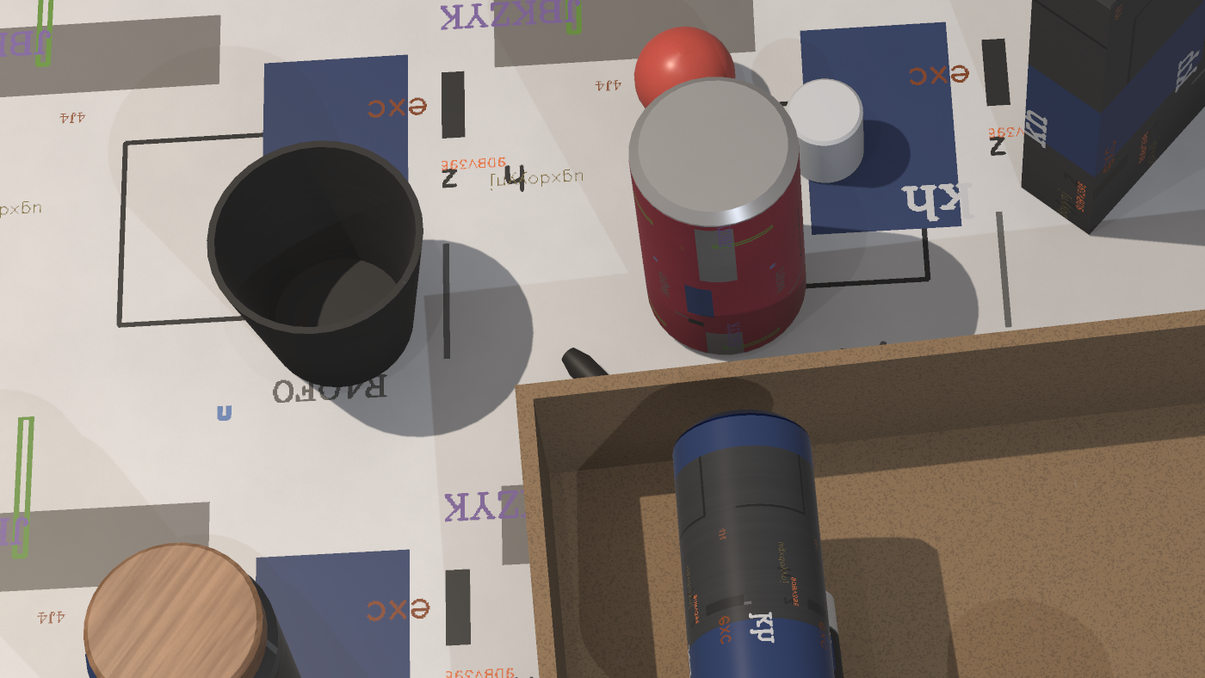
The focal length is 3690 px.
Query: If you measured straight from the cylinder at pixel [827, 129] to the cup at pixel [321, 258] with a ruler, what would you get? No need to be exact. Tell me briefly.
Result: From the cylinder at pixel [827, 129] to the cup at pixel [321, 258] it is 0.2 meters.
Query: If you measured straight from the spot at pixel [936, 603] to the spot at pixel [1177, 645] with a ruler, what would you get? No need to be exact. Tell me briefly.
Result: From the spot at pixel [936, 603] to the spot at pixel [1177, 645] it is 0.1 meters.
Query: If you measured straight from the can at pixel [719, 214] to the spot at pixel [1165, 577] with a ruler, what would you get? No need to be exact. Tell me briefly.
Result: From the can at pixel [719, 214] to the spot at pixel [1165, 577] it is 0.2 meters.
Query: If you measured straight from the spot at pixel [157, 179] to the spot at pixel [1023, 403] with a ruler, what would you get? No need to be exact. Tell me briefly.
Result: From the spot at pixel [157, 179] to the spot at pixel [1023, 403] it is 0.4 meters.
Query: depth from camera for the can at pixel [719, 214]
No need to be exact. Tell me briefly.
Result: Looking through the camera, the can at pixel [719, 214] is about 1.4 meters away.
